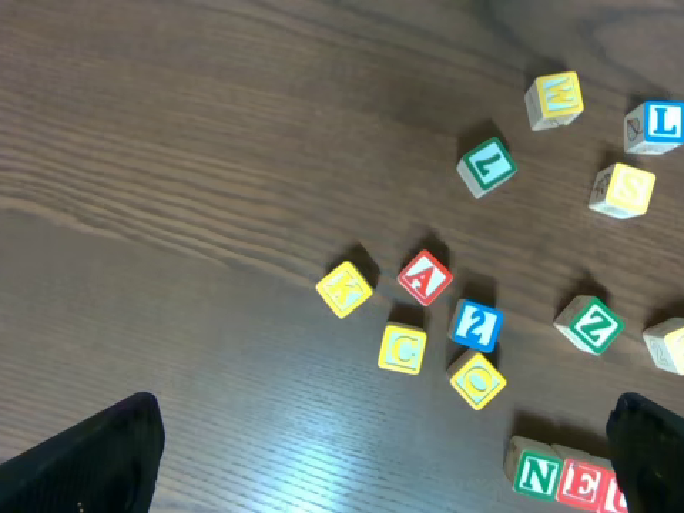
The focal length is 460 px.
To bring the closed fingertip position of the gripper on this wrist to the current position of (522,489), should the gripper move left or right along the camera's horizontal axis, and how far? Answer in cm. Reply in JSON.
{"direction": "right", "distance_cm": 11.7}

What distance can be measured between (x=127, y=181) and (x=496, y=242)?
0.967 ft

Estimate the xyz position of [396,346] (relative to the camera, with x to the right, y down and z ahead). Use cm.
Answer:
(3.9, 6.3, 32.2)

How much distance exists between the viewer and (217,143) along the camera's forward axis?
0.38 m

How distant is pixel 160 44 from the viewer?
15.20 inches

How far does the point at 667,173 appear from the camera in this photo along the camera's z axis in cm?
33.6

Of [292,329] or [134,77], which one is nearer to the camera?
[292,329]

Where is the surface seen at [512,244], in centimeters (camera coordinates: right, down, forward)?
(13.1, -0.9, 34.6)

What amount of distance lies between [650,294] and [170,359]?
37.3 cm

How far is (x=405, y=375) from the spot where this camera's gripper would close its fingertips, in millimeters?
264

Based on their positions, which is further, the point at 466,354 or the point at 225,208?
the point at 225,208

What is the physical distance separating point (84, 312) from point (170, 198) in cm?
11.2

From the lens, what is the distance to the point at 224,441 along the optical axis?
0.36 meters

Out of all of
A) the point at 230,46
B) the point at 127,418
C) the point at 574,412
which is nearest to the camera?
the point at 127,418

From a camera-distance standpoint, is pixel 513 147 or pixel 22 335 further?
pixel 22 335

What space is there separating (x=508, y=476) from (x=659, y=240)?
0.21 meters

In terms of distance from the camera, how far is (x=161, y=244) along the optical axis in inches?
14.80

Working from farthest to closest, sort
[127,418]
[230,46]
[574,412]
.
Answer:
[230,46] → [574,412] → [127,418]

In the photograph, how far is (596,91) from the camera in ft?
1.13

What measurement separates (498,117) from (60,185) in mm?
352

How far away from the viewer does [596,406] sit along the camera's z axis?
333 millimetres

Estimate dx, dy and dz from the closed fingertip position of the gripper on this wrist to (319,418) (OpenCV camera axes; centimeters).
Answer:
(-2.3, 8.9, 26.0)

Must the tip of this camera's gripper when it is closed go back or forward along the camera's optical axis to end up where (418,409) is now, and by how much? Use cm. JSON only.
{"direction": "forward", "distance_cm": 25.2}

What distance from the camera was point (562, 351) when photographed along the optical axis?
338 mm

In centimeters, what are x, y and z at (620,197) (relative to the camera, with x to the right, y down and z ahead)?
(19.7, -4.2, 31.0)

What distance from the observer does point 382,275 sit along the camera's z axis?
35.6 centimetres

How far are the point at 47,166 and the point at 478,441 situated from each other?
1.320 feet
